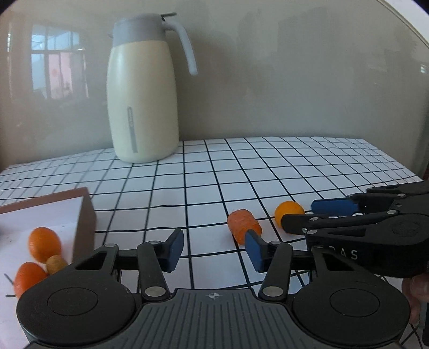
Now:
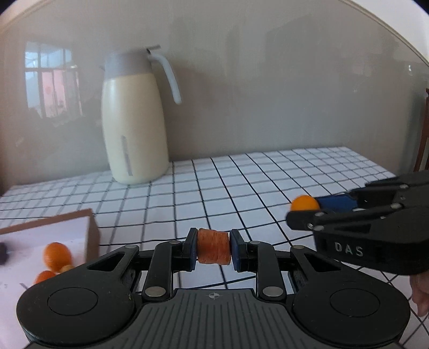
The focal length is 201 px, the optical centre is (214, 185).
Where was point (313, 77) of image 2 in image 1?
[335, 63]
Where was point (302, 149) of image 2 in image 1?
[320, 137]
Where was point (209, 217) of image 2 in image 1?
[226, 202]
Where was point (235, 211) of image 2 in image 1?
[255, 197]
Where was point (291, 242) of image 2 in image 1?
hidden
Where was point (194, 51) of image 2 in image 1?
[212, 24]
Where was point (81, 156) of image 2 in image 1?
[82, 132]
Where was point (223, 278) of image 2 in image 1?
[245, 278]
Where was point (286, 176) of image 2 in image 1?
[308, 163]
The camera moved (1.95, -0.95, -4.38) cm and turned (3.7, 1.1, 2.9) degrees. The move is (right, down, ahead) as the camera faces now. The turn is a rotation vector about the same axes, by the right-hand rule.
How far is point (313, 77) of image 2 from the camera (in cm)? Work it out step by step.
Match in image 1: (335, 63)
Lens distortion: too large to triangulate
Depth: about 46.9 cm
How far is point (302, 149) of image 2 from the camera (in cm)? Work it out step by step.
Match in image 1: (320, 137)
Lens distortion: too large to triangulate
Depth: about 55.2 cm
